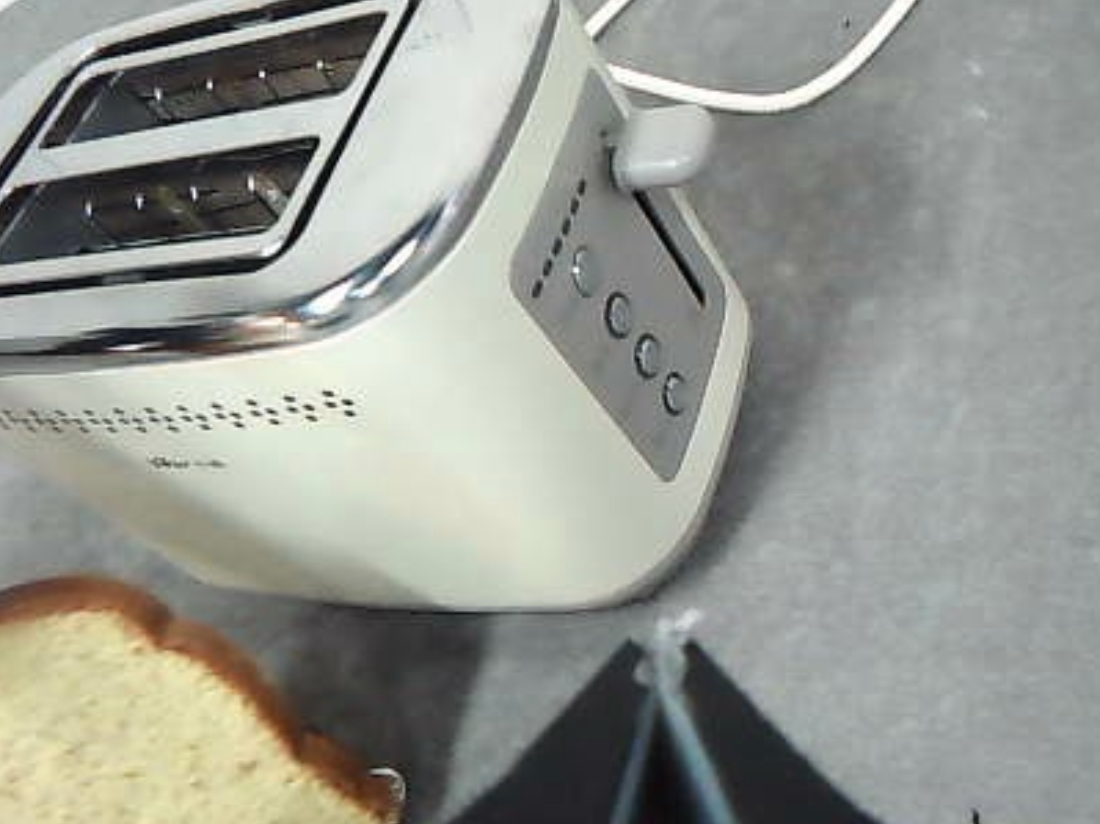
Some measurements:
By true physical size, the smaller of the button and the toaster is the button.
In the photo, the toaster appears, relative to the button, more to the left.
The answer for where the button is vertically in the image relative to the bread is up.
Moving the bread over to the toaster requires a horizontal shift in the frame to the right.
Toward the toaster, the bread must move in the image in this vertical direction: up.
